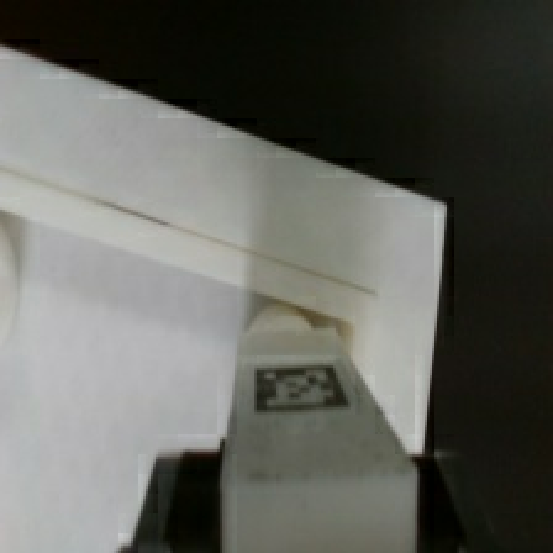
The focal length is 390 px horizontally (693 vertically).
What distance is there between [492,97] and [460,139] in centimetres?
1.6

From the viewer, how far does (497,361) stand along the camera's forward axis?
0.518 feet

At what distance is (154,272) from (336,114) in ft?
0.253

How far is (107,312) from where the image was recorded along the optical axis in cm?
14.5

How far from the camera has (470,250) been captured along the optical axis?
15.6 cm

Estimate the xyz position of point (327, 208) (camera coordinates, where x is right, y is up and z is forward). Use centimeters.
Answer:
(1.5, 1.1, 12.4)

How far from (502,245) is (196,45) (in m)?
0.128

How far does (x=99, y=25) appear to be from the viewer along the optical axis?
0.470 feet

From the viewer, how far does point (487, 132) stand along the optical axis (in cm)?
15.5

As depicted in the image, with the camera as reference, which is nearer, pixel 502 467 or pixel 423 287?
pixel 423 287

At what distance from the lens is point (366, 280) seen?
126mm

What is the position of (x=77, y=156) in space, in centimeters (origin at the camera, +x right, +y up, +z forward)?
(-6.2, 2.0, 11.9)

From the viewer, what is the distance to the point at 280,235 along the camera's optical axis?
0.123 metres

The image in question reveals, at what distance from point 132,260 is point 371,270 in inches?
3.41

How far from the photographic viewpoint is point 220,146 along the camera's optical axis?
4.78 inches

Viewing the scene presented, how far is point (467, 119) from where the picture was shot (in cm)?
15.4

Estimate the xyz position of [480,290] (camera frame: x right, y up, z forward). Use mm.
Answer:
(80, -4, 157)

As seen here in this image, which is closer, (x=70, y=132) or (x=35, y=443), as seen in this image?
(x=70, y=132)

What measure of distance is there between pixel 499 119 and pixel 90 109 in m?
0.149

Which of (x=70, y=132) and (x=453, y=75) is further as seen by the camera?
(x=453, y=75)

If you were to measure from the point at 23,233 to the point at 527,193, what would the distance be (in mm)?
192
